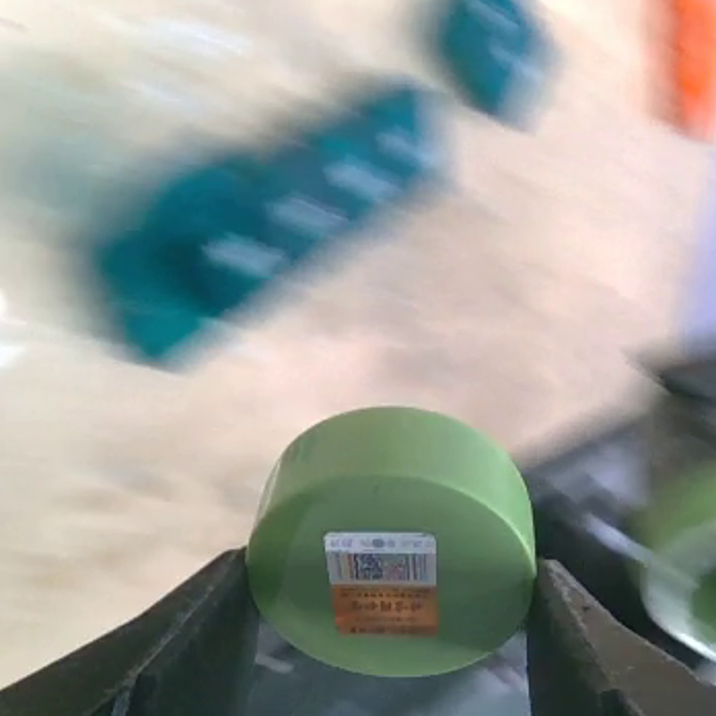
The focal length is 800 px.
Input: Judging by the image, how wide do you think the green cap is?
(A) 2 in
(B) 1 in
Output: (A)
